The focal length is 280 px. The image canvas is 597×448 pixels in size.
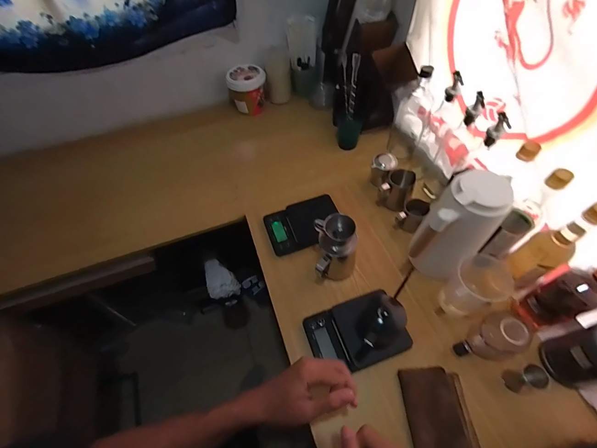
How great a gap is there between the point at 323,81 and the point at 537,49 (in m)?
0.68

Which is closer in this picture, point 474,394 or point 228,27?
point 474,394

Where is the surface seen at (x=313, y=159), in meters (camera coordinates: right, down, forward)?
(0.048, -0.211, 0.921)

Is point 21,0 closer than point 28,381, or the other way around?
point 21,0

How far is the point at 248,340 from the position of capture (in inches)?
58.82

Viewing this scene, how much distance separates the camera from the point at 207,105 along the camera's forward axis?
100.3 centimetres

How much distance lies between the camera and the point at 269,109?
1.04 meters

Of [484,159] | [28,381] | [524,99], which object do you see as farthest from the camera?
[28,381]

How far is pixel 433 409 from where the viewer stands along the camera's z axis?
19.65 inches

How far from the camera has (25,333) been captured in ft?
2.67

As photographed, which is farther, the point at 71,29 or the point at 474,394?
the point at 71,29

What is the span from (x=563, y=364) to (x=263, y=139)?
0.99 meters

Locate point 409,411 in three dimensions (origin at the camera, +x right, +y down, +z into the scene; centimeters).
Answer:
(20.0, 33.8, 50.3)

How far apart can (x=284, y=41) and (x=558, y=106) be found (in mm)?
815

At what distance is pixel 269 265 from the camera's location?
679 millimetres

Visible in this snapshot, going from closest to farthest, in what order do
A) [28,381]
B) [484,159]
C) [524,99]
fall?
[524,99], [484,159], [28,381]

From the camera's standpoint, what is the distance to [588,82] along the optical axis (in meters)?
0.39

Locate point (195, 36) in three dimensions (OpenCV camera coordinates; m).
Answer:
(-0.322, -0.586, 0.874)

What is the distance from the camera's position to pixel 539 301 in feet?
1.70

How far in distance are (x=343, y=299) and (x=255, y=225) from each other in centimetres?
29.8

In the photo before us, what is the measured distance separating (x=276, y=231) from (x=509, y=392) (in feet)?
1.89

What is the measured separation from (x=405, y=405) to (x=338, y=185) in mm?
561

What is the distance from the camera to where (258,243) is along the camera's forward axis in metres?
0.72
